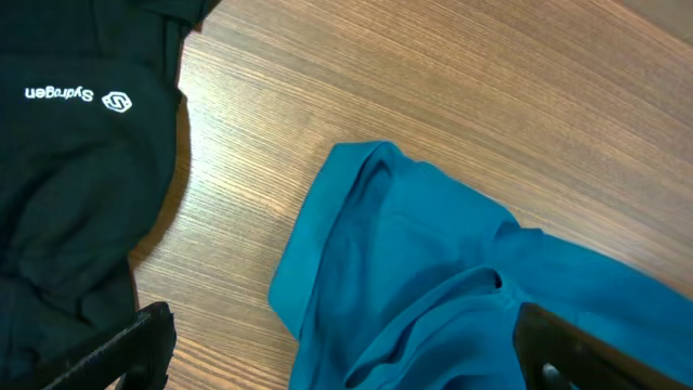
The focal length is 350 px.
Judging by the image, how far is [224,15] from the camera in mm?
319

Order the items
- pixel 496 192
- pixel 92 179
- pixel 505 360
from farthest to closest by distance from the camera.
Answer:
pixel 496 192
pixel 505 360
pixel 92 179

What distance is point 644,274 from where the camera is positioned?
0.37 meters

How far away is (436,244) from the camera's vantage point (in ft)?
1.04

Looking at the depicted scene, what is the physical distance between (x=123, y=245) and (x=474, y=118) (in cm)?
33.3

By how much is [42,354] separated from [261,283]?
163mm

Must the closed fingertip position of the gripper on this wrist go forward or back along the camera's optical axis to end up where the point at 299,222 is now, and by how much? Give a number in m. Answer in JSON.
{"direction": "forward", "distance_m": 0.207}

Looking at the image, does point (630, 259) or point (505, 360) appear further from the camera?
point (630, 259)

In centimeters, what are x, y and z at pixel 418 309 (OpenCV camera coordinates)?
(6.2, 9.9, 30.6)

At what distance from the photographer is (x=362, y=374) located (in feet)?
0.97

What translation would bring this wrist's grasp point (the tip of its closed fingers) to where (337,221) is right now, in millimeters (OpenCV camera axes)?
(-8, -12, 209)

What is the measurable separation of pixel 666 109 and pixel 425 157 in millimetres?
306

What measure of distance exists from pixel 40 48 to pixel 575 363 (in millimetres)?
381

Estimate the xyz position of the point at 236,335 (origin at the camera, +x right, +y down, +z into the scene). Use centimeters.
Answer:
(-9.3, 11.8, 29.5)

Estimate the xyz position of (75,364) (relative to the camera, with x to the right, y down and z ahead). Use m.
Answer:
(-0.049, 0.030, 0.063)

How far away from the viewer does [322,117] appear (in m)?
0.33

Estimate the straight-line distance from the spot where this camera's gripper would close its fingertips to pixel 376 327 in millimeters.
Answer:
221

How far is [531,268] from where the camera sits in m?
0.34

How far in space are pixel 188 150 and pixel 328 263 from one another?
15.5 cm

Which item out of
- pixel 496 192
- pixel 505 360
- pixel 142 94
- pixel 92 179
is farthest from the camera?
pixel 496 192

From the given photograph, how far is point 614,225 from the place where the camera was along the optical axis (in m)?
0.37

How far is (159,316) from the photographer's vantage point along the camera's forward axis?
0.09 meters

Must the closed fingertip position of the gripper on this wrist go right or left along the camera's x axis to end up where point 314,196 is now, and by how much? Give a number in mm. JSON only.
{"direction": "left", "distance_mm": 27}

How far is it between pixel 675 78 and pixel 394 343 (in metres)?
0.45

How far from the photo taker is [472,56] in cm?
36.2

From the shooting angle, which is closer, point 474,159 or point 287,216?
point 287,216

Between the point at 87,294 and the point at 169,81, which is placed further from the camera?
the point at 169,81
